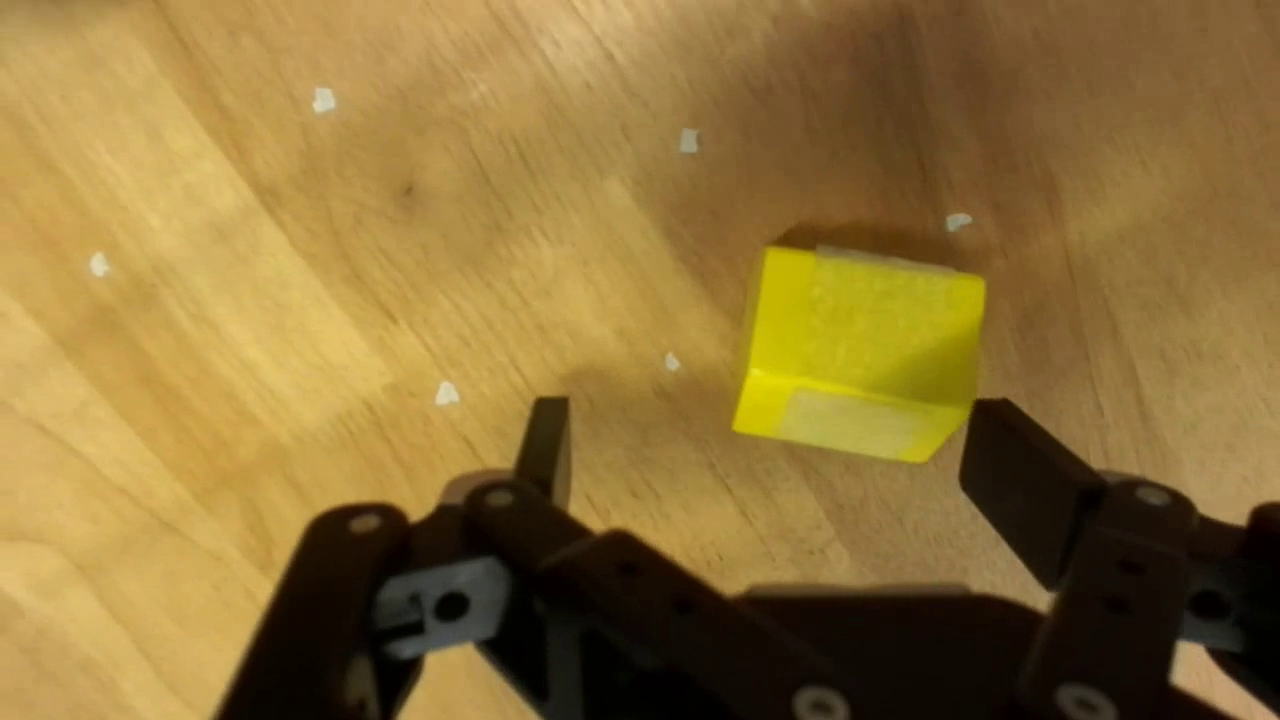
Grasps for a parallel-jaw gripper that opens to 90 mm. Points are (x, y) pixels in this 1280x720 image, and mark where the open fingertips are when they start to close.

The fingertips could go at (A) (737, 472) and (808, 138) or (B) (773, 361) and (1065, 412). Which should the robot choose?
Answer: A

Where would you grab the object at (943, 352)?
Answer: [[692, 310], [988, 352]]

